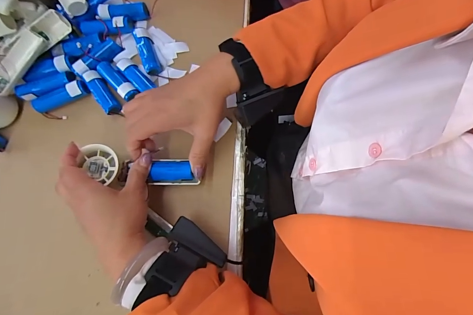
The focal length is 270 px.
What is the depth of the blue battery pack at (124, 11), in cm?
41.2
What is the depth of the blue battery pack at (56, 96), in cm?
38.5
